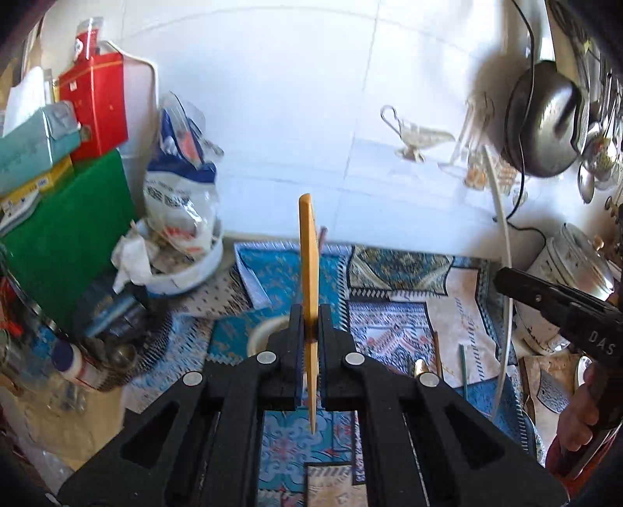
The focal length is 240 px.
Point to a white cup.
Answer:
(267,332)

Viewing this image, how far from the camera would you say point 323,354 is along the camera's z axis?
0.083 metres

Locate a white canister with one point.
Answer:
(569, 265)

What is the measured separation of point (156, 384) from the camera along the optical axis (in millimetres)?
267

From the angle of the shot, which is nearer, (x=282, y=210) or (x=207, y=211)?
(x=207, y=211)

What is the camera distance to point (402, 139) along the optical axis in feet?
1.075

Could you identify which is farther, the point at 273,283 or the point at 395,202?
the point at 273,283

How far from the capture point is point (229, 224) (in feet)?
1.509

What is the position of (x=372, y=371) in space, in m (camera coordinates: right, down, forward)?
(0.020, 0.040, 0.071)

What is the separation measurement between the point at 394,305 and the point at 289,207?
275mm

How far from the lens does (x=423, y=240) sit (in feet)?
1.496

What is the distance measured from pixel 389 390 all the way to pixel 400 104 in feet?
1.185

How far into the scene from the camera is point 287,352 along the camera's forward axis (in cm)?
8.4

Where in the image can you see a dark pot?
[541,121]

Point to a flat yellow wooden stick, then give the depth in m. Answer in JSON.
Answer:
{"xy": [308, 250], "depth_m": 0.102}

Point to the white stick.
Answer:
(506, 251)

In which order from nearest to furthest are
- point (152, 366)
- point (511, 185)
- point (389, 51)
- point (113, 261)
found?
point (389, 51)
point (152, 366)
point (113, 261)
point (511, 185)

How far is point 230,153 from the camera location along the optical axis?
36.1cm

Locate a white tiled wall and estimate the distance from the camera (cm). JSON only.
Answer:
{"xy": [292, 117], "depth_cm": 31.9}

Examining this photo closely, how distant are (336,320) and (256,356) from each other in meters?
0.345

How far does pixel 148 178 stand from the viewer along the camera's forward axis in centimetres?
28.2

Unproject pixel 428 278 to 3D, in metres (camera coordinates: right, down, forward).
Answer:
(0.267, 0.063, 0.502)

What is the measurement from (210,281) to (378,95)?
421 mm
